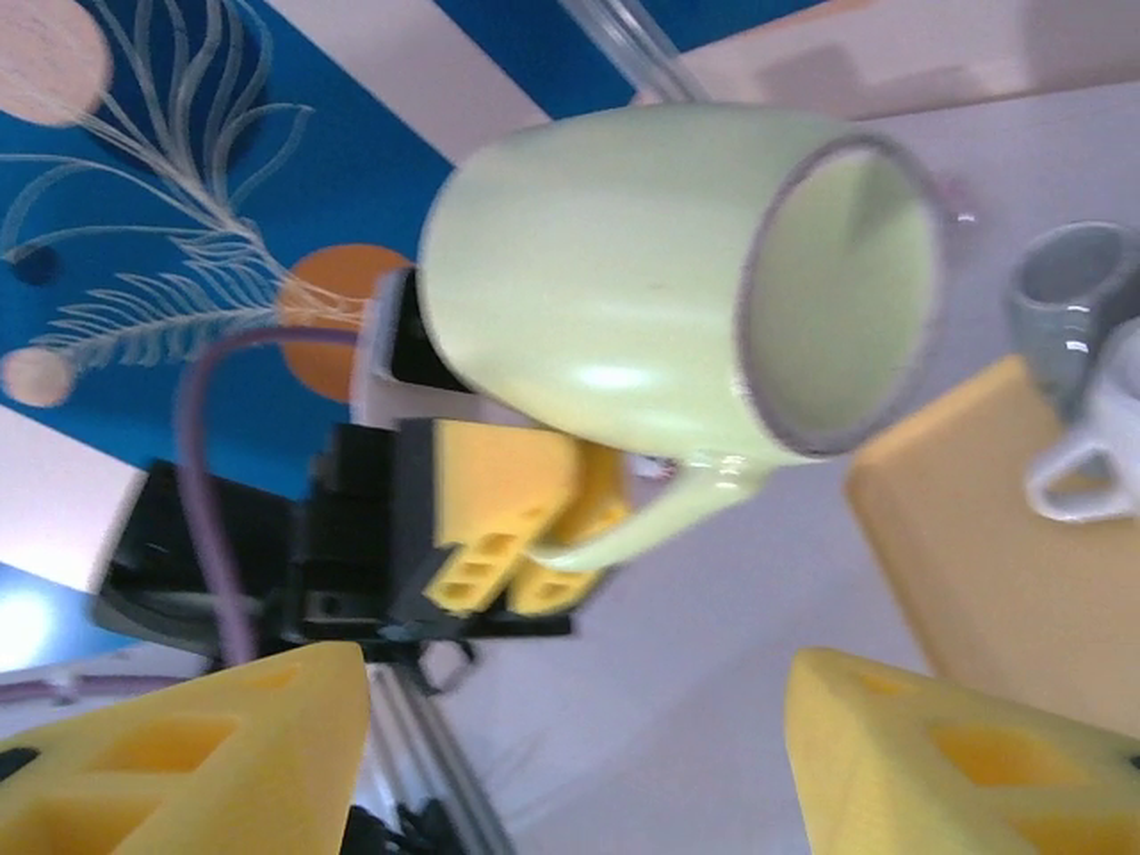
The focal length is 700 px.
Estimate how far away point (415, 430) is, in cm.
19.9
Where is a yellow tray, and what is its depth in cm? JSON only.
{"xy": [1019, 601], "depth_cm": 36.3}
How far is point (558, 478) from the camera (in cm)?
17.4
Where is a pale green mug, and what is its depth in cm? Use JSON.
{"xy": [695, 284], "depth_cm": 11.6}
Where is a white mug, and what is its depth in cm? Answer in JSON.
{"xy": [1107, 431], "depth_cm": 28.9}
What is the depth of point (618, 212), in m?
0.13
